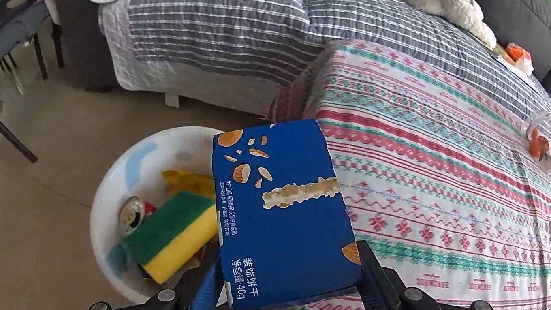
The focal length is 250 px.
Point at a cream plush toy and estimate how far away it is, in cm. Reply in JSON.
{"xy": [448, 1], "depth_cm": 44.8}
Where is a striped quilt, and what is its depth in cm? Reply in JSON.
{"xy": [444, 189], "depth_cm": 25.0}
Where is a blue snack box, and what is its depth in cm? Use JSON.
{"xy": [289, 248], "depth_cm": 9.7}
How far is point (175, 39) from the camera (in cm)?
44.8
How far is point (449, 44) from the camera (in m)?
0.394
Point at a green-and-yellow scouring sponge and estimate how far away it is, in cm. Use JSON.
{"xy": [171, 235], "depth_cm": 18.6}
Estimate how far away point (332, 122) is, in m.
0.276
